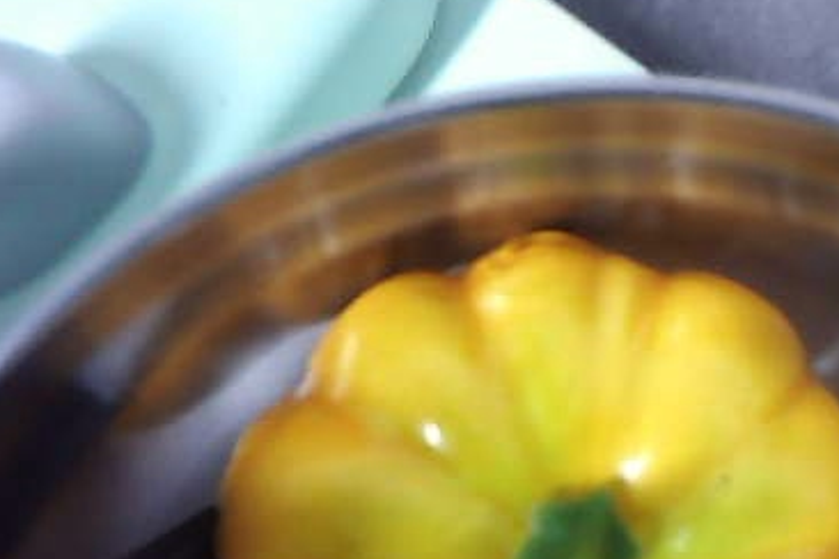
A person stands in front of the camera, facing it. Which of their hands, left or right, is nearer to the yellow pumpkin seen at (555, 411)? left
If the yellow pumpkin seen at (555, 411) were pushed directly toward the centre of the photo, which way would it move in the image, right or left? left
